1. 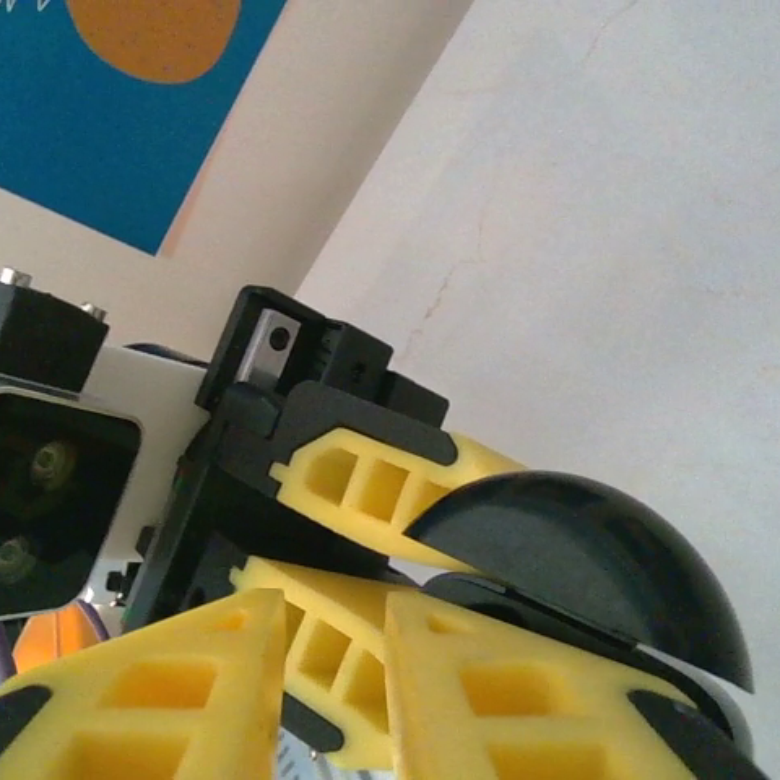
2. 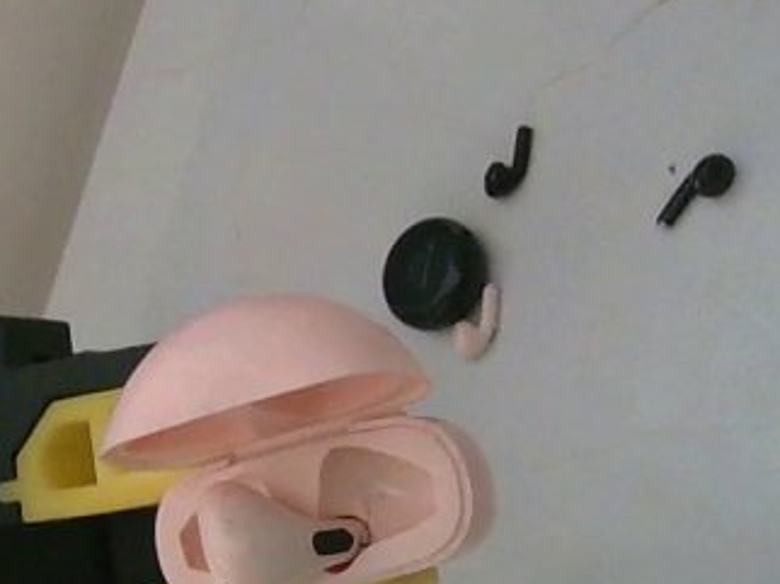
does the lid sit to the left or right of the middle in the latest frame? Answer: Left
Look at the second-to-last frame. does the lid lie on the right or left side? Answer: Right
